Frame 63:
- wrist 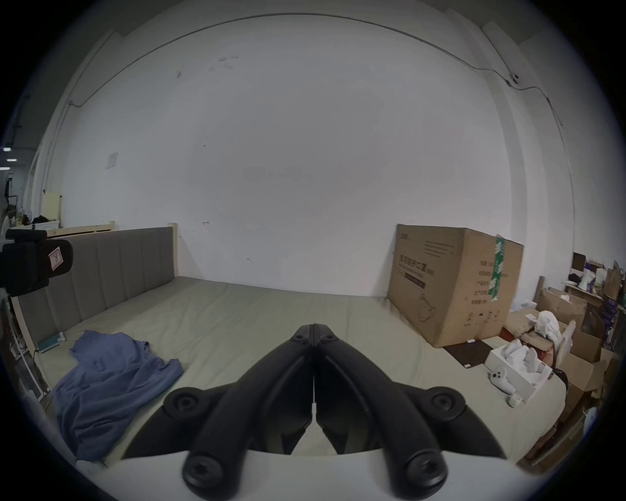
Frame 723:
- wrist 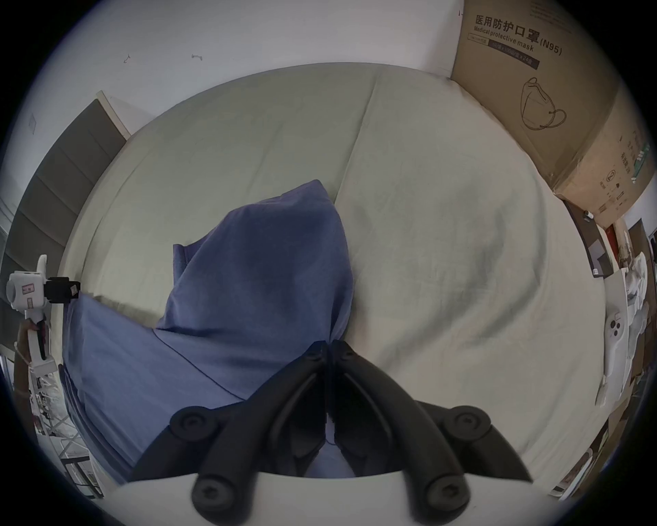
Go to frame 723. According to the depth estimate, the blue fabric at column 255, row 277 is 13.2 cm from the camera.
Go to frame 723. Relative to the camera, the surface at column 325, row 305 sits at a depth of 12.1 cm.
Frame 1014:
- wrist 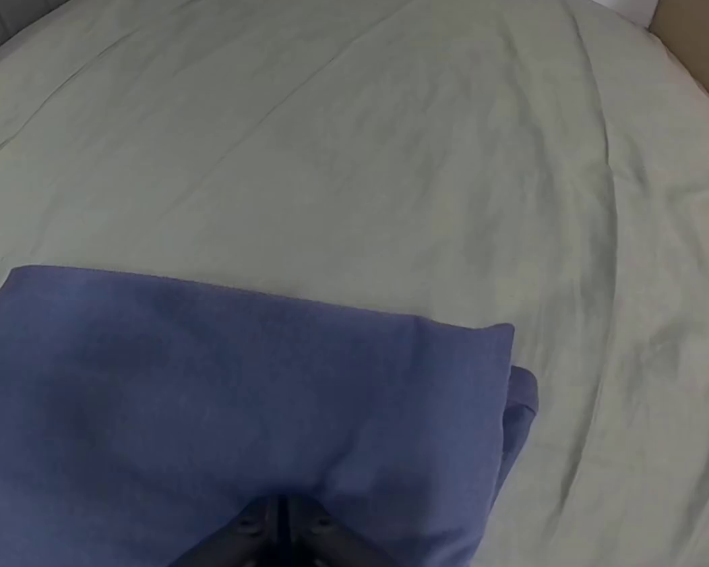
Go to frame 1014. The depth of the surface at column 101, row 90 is 26.7 cm.
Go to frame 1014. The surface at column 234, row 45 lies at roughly 30.0 cm from the camera.
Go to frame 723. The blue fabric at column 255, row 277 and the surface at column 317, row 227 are 5.8 cm apart.
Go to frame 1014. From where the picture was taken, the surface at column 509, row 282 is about 17.4 cm away.
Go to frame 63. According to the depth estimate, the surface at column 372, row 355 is 56.6 cm from the camera.
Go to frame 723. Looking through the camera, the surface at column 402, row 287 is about 13.2 cm away.
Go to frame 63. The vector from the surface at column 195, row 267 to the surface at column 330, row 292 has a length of 95.2 cm.
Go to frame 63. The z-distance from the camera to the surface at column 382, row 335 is 69.3 cm.
